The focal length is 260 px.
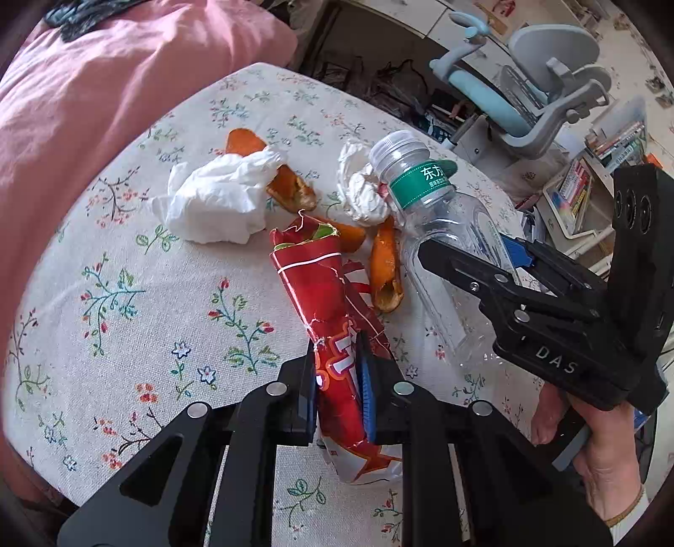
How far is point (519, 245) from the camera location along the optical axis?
146mm

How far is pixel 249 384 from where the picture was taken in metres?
0.116

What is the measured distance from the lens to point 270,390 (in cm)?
7.7

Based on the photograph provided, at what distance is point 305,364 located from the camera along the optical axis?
0.093m

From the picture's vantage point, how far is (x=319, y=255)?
0.110 m

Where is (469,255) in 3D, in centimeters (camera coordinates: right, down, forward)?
(6.6, -0.9, 11.6)

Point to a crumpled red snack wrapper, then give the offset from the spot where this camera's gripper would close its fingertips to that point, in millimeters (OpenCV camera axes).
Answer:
(329, 295), offset (-2, -26, -25)

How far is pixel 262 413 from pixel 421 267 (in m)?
0.118

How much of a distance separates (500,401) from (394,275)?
0.505 feet

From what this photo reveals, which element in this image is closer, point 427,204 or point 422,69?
point 427,204

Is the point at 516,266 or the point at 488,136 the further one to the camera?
the point at 488,136

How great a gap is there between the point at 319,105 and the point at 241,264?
9.23 inches

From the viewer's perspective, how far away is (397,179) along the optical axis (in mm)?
148

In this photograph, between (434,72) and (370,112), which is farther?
(434,72)

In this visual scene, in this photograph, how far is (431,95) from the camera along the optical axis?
1.266 metres

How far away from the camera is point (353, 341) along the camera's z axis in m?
0.106

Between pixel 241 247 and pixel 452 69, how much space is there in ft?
2.630

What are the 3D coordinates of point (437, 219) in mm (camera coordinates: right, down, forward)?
(58, -31, 137)

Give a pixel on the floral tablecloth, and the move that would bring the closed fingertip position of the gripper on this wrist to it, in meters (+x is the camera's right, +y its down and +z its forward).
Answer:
[126, 295], offset (-0.111, -0.023, -0.025)
